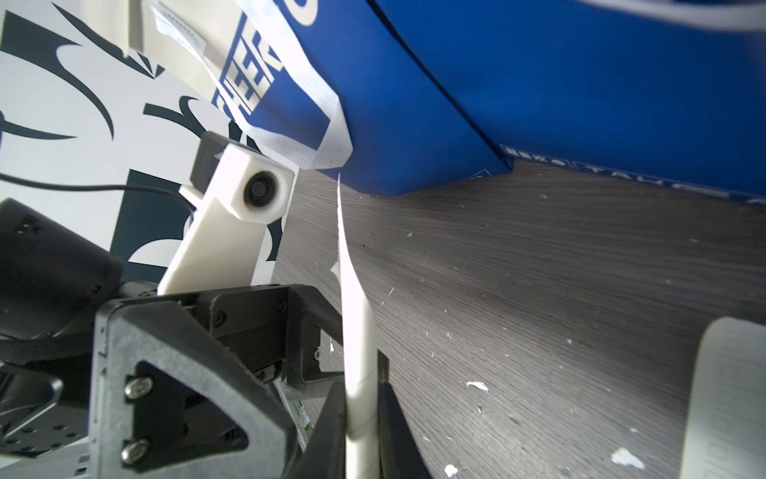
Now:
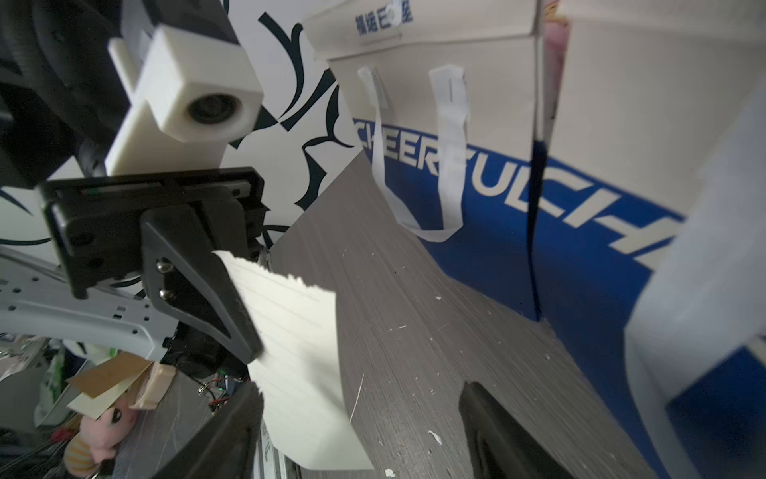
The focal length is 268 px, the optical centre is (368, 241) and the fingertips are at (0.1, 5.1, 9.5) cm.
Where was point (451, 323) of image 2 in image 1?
[433, 247]
